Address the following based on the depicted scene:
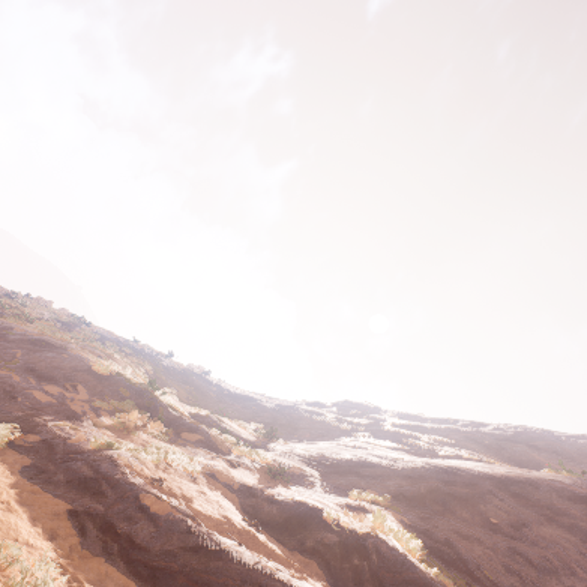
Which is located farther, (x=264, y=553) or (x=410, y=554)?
(x=410, y=554)

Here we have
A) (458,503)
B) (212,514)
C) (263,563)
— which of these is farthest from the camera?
(458,503)

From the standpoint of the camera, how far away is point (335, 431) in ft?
85.1

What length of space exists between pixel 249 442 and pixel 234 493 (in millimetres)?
6756

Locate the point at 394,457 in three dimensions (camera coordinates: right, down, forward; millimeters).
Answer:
(3578, 6068, 17780)

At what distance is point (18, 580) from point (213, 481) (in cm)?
667

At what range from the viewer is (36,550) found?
18.4ft

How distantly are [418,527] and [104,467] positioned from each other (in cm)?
764

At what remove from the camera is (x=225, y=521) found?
8353mm

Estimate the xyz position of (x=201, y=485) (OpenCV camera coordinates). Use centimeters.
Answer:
(-207, 430, 1036)

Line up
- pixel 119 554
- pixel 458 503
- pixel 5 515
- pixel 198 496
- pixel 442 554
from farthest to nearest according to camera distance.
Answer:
pixel 458 503
pixel 442 554
pixel 198 496
pixel 119 554
pixel 5 515

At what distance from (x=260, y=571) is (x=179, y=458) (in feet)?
15.3

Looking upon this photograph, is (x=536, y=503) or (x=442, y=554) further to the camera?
(x=536, y=503)

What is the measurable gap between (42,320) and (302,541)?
2116 centimetres

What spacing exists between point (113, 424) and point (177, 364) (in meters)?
18.1

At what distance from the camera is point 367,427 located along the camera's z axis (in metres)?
27.8

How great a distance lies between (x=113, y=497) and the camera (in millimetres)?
7773

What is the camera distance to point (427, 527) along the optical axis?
1194cm

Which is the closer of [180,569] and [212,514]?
[180,569]

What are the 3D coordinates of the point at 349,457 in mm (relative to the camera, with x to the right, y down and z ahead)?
(1881, 5888, 17113)

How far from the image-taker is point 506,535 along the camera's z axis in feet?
41.8

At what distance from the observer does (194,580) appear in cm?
645

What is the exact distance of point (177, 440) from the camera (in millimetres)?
13654
